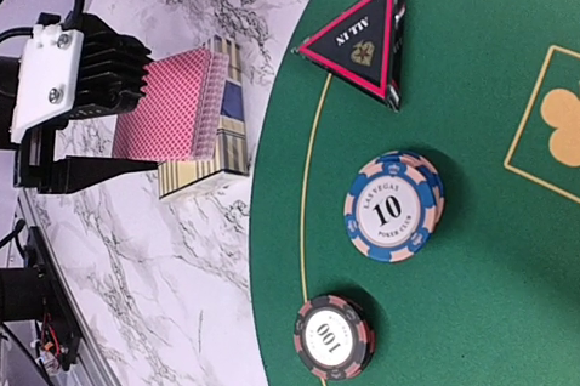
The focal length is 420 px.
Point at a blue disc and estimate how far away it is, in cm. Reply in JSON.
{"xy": [391, 200], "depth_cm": 16.3}
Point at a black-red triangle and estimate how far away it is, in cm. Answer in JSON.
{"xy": [358, 46], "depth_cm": 18.2}
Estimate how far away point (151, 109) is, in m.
0.23
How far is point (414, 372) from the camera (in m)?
0.17
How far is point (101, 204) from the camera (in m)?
0.34
